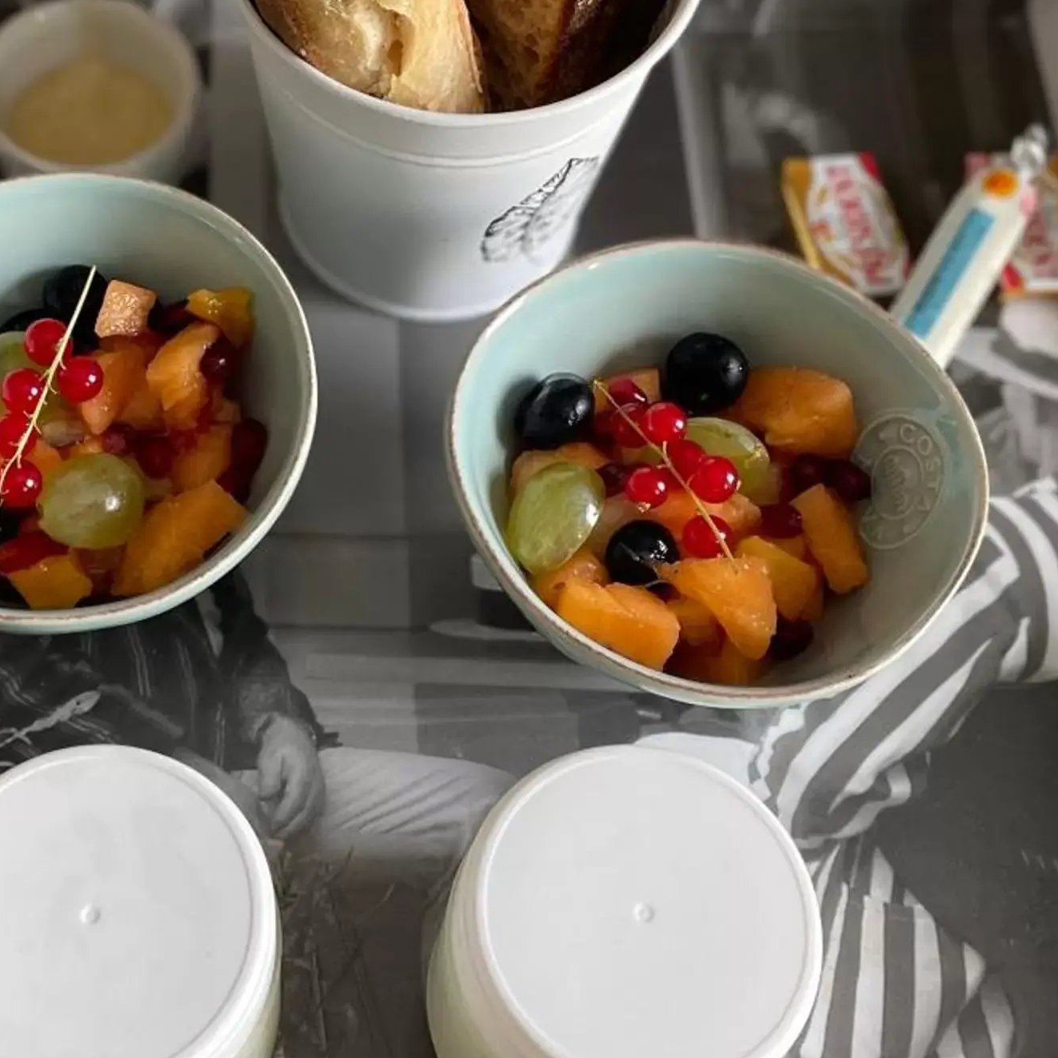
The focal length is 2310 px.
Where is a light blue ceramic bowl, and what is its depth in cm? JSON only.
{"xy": [770, 333], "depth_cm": 60.5}
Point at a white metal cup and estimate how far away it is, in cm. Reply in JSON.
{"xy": [437, 174], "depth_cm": 58.9}
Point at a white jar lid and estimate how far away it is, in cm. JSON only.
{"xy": [96, 932], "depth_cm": 49.8}
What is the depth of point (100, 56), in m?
0.69
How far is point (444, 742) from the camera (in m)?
0.60
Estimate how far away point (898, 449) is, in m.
0.58
